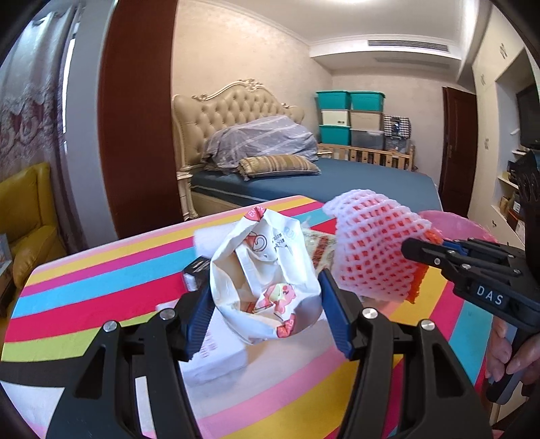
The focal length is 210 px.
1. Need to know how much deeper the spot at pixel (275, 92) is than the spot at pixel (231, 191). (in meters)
1.04 m
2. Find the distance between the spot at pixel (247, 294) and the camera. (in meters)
0.11 m
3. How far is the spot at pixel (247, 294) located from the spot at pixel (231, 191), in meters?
1.43 m
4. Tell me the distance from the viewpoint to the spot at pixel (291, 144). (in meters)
1.96 m
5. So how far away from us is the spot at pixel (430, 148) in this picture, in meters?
2.81 m
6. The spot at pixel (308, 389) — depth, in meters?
0.14 m
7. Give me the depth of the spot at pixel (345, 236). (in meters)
0.15 m
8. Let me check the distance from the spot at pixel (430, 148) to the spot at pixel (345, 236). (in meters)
4.15 m
